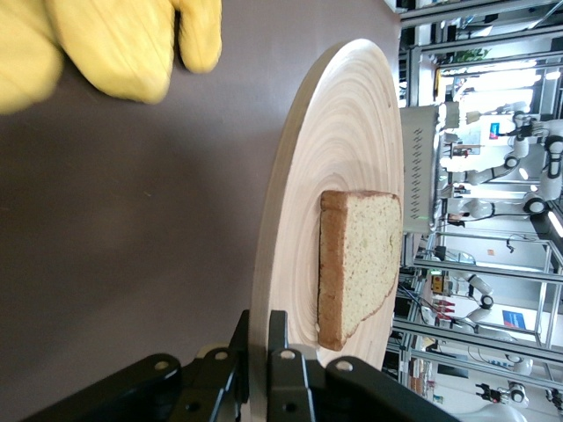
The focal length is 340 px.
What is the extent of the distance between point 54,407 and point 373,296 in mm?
242

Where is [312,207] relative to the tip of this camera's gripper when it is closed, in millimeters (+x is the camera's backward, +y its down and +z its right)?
(-67, -67, 30)

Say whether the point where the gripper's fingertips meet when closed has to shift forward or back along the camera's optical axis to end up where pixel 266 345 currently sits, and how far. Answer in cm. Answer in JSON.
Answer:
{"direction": "back", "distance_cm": 3.6}

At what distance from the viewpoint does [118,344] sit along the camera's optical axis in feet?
0.808

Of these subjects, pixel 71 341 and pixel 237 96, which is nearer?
pixel 71 341

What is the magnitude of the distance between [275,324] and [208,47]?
24.2cm

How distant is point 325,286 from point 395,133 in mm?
147

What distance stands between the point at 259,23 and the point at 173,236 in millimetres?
267

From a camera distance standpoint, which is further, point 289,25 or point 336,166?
point 289,25

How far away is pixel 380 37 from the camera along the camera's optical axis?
92.0 centimetres

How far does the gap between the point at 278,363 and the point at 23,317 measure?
0.164m

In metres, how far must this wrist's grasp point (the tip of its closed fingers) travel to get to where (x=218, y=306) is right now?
0.197

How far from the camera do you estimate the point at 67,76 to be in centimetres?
20.2

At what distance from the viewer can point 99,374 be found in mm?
234

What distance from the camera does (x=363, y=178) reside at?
28.1 centimetres

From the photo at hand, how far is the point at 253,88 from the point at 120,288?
0.839 ft

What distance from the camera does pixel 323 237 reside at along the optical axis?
0.791 feet

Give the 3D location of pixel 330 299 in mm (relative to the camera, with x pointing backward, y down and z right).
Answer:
(-242, 60, 33)

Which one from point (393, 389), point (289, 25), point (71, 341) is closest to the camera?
point (393, 389)

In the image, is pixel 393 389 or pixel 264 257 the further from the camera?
pixel 264 257

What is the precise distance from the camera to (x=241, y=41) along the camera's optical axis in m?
0.358

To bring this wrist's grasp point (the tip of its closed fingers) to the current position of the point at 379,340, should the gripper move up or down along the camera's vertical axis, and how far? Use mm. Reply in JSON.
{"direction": "down", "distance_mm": 57}

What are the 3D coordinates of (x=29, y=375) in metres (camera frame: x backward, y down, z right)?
(-0.195, 0.093, -0.147)

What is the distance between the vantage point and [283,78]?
447 mm

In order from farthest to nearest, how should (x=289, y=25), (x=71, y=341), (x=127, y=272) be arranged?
(x=289, y=25), (x=127, y=272), (x=71, y=341)

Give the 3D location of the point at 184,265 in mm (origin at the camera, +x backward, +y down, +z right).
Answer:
(-303, 46, -89)

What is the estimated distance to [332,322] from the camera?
242 millimetres
